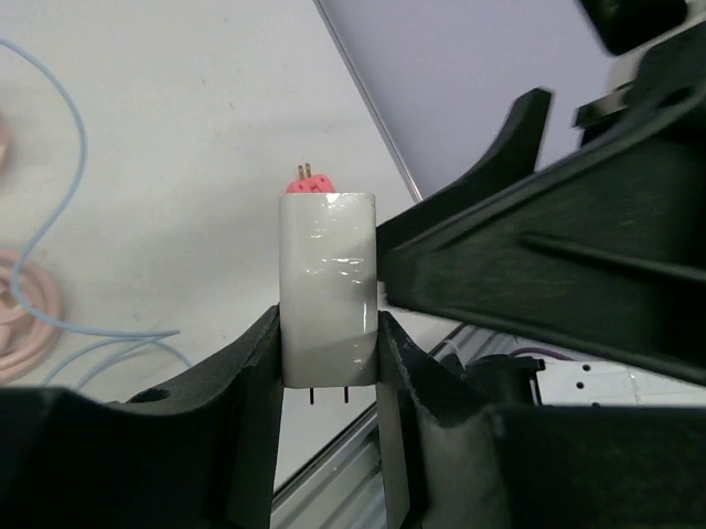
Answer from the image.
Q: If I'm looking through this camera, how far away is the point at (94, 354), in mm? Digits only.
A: 310
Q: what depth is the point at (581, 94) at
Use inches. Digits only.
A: 22.7
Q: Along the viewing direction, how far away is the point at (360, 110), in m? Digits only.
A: 0.672
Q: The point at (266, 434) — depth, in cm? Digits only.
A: 10.8
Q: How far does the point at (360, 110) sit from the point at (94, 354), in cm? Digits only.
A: 51.5
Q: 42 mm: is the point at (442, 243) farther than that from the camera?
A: Yes
